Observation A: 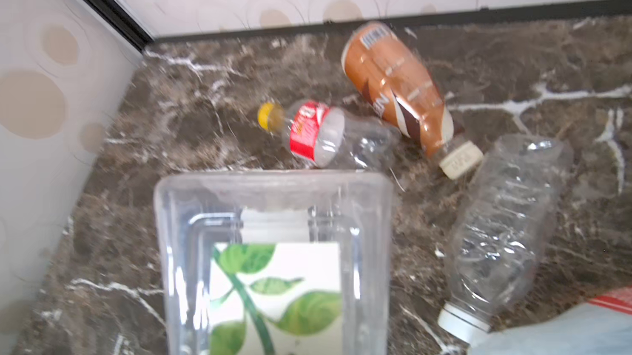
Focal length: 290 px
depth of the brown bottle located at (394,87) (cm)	26.8
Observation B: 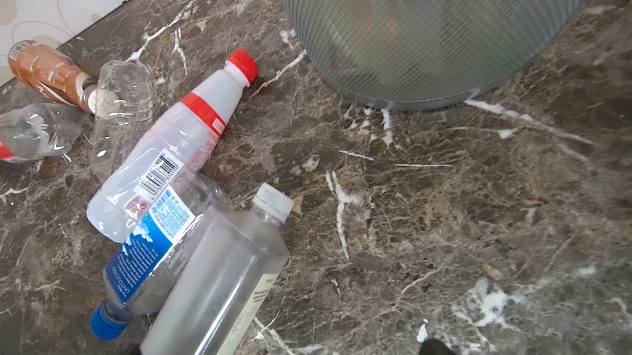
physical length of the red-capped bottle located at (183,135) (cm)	20.2
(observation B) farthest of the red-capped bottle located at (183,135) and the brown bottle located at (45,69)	brown bottle
